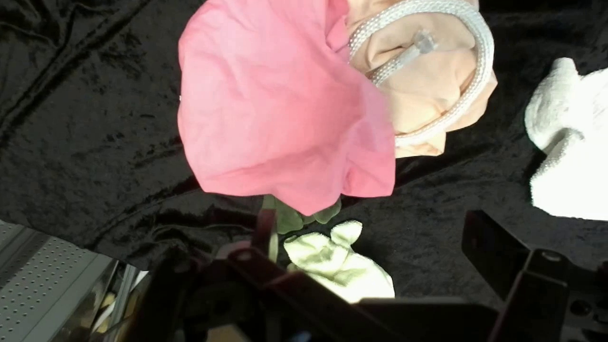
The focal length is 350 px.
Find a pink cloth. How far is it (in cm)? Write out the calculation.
Location: (286, 128)
Endpoints: (179, 107), (387, 107)
Span in pixels = 387 - 179 = 208 px
True span ≈ 22.0 cm
Depth = focal length * true span / span in pixels = 350 * 22.0 / 208 = 37.0 cm
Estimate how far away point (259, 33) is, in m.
0.356
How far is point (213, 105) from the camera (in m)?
0.371
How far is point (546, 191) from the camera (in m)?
0.443
